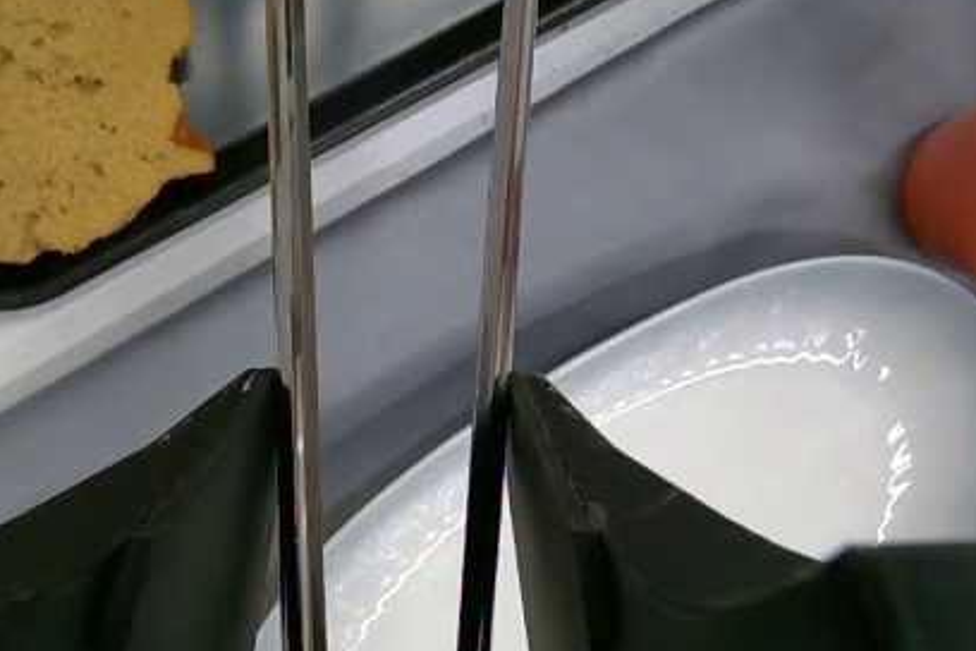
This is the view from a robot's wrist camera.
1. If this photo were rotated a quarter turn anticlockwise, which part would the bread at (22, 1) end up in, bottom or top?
bottom
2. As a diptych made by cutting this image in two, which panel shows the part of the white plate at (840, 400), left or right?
right
